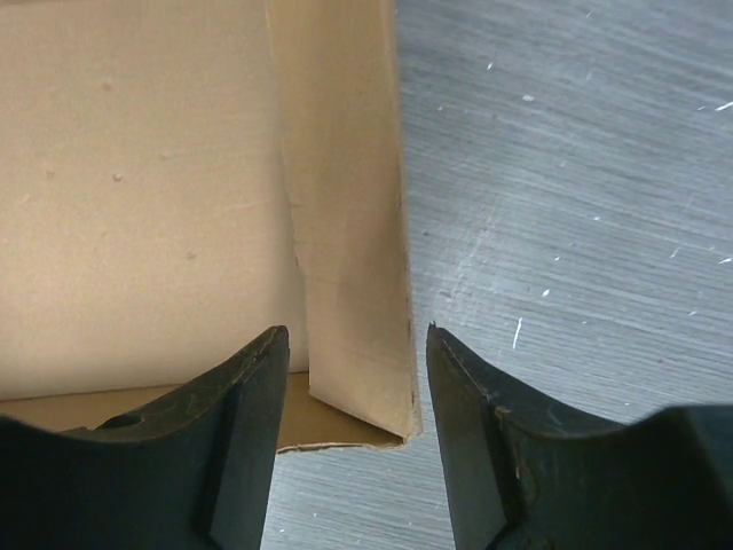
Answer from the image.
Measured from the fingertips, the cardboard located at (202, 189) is 10.7 centimetres away.
